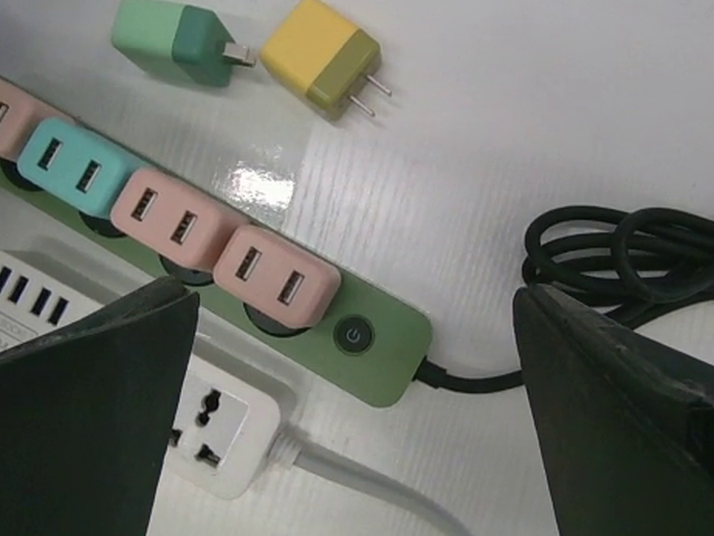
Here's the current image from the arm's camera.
Q: After turning the image a quarter turn clockwise, would the teal plug at <175, 42> sit below or above the yellow plug at <316, 51>?
A: above
Q: Which arrow key, right or left, moves a cursor on this image from the yellow plug at <316, 51> toward the teal plug at <175, 42>?
A: left
